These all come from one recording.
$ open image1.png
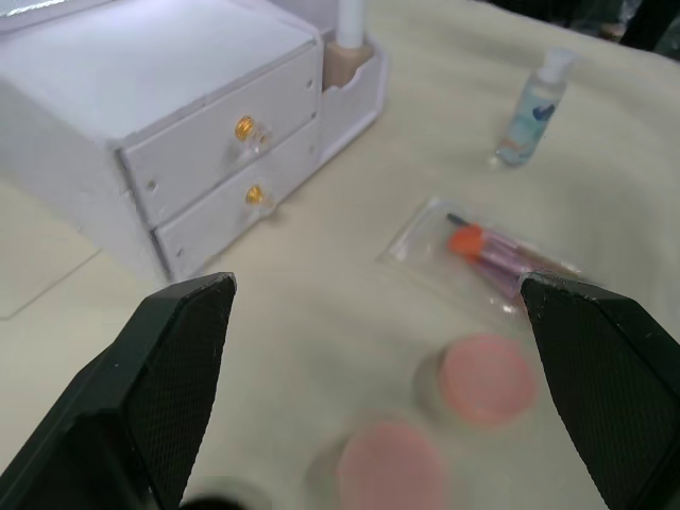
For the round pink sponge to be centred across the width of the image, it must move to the left.
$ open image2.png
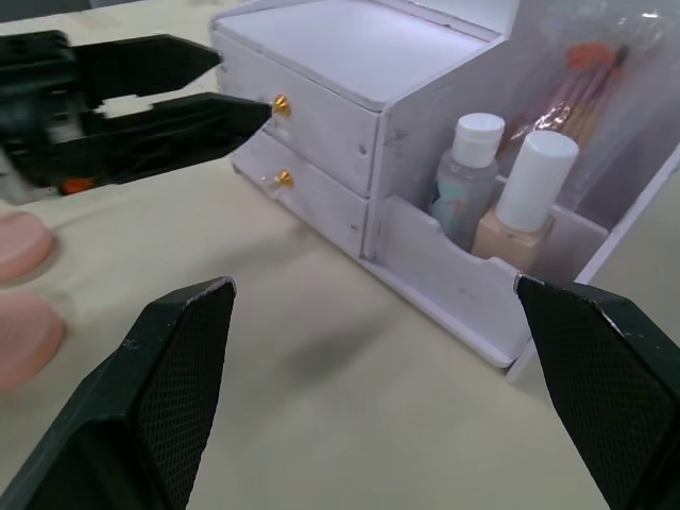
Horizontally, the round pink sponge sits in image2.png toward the left.
